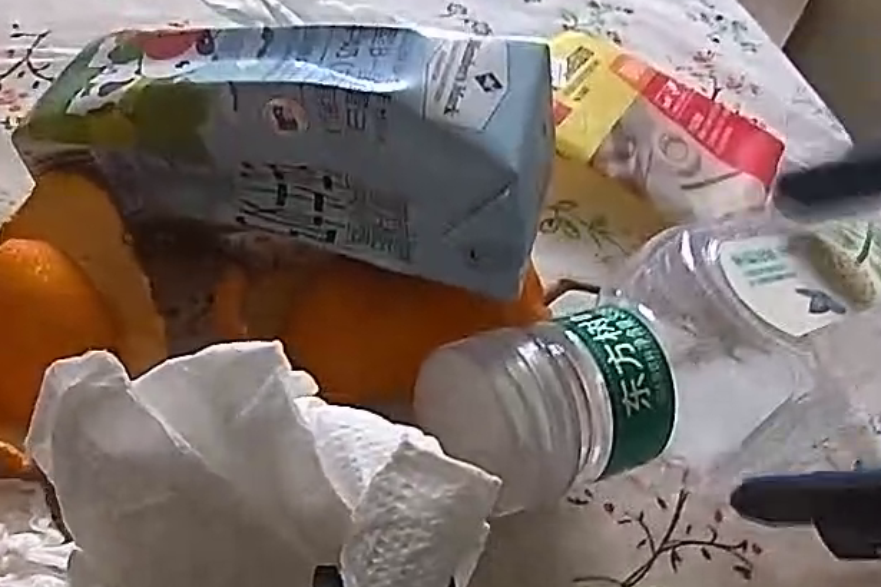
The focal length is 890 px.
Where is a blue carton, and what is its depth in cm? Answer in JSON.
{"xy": [394, 148], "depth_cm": 17.4}
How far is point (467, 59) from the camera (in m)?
0.176
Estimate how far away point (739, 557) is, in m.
0.218
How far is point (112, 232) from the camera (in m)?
0.204
